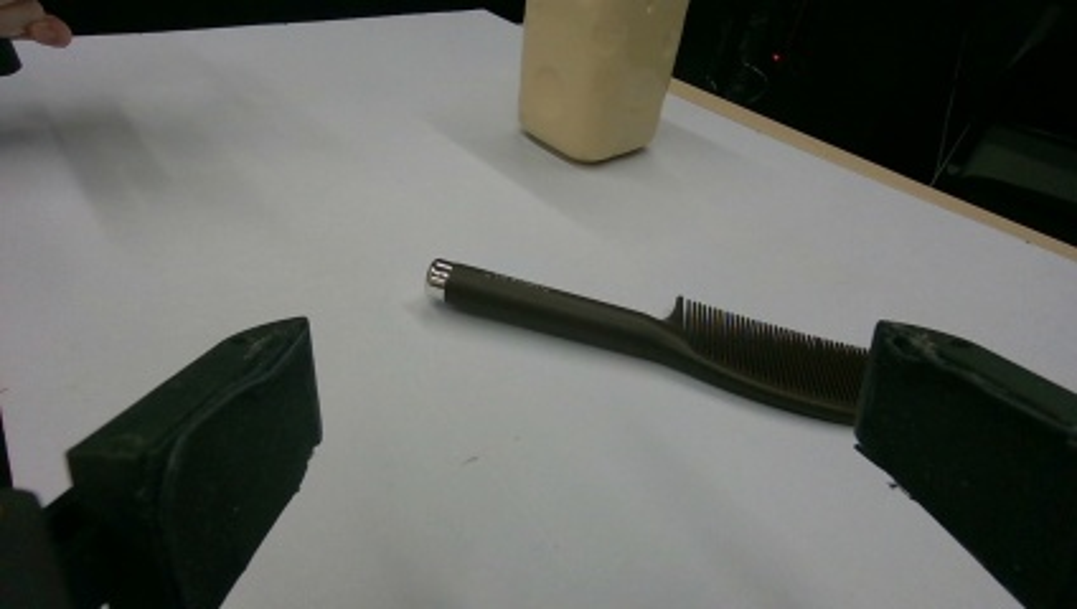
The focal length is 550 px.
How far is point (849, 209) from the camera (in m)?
0.37
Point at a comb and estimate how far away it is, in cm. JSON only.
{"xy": [793, 371], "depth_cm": 23.1}
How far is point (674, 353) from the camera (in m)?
0.23
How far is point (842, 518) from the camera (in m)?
0.19
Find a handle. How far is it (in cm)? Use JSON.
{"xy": [529, 305], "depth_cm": 23.5}
